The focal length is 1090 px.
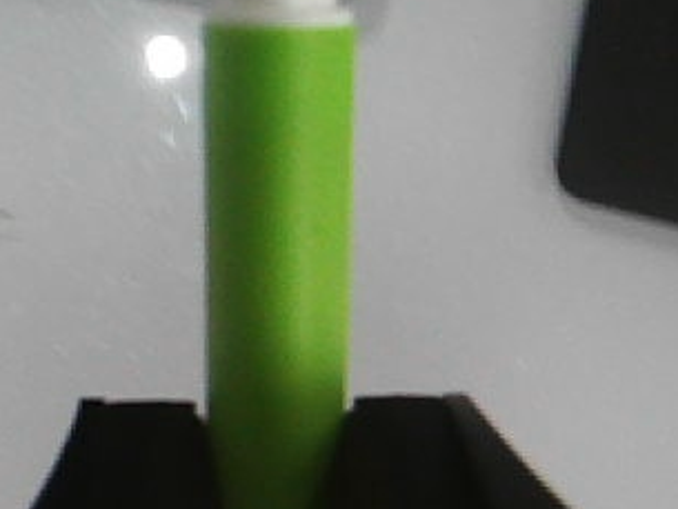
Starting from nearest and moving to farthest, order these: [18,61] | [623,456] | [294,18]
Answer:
[294,18] < [623,456] < [18,61]

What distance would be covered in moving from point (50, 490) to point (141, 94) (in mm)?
234

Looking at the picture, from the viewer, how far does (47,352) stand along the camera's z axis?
0.296 meters

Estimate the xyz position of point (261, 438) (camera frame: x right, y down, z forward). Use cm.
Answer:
(-0.8, 1.8, 10.6)

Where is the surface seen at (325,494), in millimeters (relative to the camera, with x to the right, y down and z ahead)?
(-1, 23, 110)

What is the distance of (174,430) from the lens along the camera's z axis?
0.107 m

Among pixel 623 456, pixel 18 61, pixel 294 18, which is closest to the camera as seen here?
pixel 294 18

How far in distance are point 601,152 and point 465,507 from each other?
0.765ft

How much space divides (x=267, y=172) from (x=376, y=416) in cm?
2.8

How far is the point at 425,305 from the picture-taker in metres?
0.304

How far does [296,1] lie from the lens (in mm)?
98

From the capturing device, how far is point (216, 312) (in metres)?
0.106

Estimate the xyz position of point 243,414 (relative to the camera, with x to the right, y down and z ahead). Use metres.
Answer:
(-0.009, 0.015, 0.106)

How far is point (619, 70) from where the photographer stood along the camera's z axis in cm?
32.4

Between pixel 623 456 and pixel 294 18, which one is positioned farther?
pixel 623 456

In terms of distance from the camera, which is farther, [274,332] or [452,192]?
[452,192]

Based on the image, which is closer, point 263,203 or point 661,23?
point 263,203

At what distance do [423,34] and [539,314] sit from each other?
9.0cm

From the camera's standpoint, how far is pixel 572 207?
314 millimetres

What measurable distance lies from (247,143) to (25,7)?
25.1 cm

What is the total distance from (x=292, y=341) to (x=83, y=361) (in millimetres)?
204

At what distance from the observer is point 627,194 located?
31.3 cm

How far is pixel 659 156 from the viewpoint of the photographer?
317 mm
